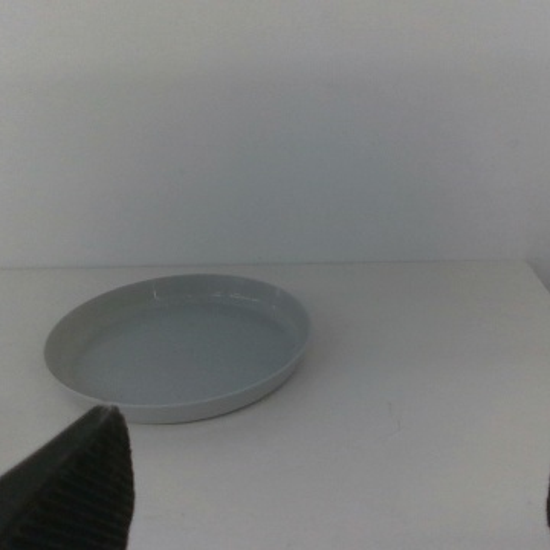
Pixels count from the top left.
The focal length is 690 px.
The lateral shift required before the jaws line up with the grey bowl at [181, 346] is 9.8 centimetres left.
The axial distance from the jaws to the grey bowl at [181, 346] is 36.0 centimetres.
